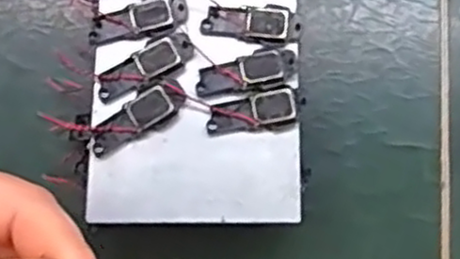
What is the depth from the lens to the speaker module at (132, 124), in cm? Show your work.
Edge pixels: (90, 146), (185, 94)
Actual span across the line of sight: about 4.1 cm
Apparent span = sqrt((185 - 90)^2 + (146 - 94)^2) = 108 px
Focal length: about 700 px
Distance from the camera = focal length * actual span / apparent span = 700 * 4.1 / 108 = 26.6 cm
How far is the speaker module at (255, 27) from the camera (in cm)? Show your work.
Edge pixels: (199, 26), (299, 25)
Actual span across the line of sight: about 3.9 cm
Apparent span = sqrt((299 - 199)^2 + (26 - 25)^2) = 100 px
Distance from the camera = focal length * actual span / apparent span = 700 * 3.9 / 100 = 27.3 cm
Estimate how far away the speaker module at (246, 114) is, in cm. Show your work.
Edge pixels: (208, 119), (298, 105)
Actual span across the line of sight: about 3.5 cm
Apparent span = sqrt((298 - 208)^2 + (119 - 105)^2) = 91 px
Distance from the camera = focal length * actual span / apparent span = 700 * 3.5 / 91 = 26.9 cm
